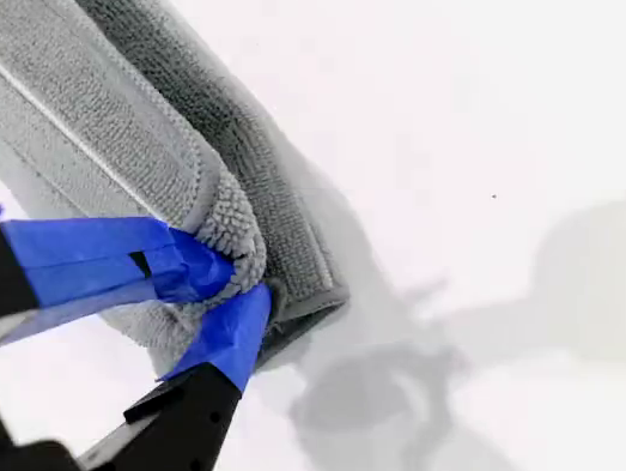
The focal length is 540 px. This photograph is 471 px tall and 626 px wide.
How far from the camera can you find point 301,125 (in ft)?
0.561

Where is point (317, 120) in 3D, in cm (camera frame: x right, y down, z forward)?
(0.1, -3.6, 16.8)

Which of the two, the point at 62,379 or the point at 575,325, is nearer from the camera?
the point at 575,325

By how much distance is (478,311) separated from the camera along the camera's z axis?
0.532ft

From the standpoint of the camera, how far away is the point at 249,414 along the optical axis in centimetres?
21.5

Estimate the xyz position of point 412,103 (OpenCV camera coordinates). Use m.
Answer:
(0.028, -0.037, 0.154)

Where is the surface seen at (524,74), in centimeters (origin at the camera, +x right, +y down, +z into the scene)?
(5.4, -4.1, 13.9)

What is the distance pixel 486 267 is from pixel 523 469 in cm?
6.5

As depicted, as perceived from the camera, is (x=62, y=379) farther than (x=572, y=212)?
Yes

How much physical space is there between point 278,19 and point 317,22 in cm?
1.3

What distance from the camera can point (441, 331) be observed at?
6.67 inches

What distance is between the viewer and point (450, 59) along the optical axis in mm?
146

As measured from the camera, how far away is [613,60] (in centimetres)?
13.0

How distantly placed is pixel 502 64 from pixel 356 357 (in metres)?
0.103

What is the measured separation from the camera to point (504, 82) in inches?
5.58

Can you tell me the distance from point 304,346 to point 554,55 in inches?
4.76

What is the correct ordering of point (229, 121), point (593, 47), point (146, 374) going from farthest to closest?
point (146, 374)
point (229, 121)
point (593, 47)

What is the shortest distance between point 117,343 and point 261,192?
11.2 centimetres

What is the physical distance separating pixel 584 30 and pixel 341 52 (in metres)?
0.063

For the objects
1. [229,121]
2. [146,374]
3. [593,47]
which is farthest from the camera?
[146,374]

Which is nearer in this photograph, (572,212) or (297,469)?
(572,212)

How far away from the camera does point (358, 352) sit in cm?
18.5

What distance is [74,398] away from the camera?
0.854 feet
